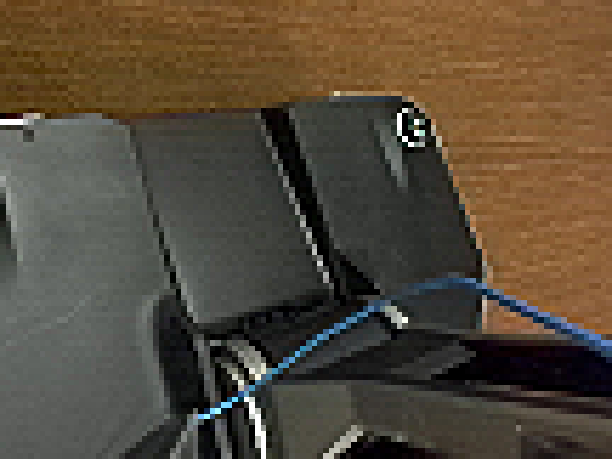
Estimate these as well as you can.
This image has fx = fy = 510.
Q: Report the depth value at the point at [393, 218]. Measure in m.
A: around 0.636m
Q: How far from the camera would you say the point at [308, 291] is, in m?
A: around 0.579m
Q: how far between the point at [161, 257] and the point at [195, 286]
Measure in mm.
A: around 56mm
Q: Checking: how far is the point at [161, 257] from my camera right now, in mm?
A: around 475mm
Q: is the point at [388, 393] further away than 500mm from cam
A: no
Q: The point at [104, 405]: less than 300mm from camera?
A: no
